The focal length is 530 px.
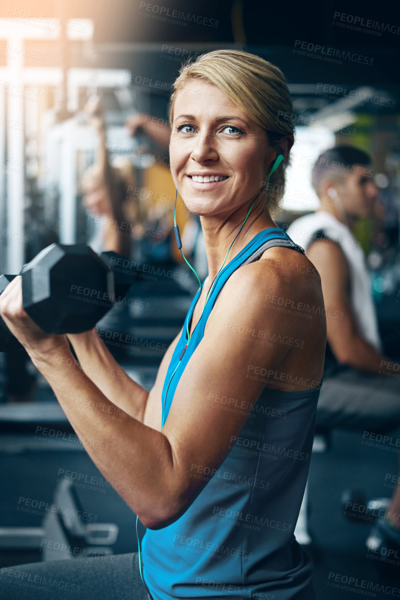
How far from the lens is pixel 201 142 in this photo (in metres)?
0.94

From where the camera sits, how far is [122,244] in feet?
11.4

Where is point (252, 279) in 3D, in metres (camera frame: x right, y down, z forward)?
(0.08, -0.03, 0.81)

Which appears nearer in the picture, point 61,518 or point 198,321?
point 198,321

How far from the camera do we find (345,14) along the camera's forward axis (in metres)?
3.10

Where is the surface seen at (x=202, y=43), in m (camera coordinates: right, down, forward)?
(0.02, -1.51, 3.13)

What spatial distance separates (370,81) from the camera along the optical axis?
308 centimetres

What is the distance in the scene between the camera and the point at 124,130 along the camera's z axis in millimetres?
9734

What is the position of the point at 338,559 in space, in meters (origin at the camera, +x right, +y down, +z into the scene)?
(0.59, 1.10, 2.27)

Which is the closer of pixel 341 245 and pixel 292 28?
pixel 341 245

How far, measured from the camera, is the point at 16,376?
3002 mm

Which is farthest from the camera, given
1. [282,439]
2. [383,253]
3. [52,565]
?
[383,253]

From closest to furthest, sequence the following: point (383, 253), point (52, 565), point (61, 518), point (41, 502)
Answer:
point (52, 565) → point (61, 518) → point (41, 502) → point (383, 253)

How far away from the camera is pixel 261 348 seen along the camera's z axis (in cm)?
78

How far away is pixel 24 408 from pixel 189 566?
6.17ft

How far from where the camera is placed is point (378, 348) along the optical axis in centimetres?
227

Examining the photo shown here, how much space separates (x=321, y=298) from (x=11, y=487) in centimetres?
261

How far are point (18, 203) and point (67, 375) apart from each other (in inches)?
112

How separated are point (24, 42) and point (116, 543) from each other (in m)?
2.84

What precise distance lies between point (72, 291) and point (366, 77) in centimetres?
295

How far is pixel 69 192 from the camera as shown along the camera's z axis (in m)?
4.80

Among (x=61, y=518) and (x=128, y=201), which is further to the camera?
(x=128, y=201)

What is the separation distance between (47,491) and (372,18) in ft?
10.8
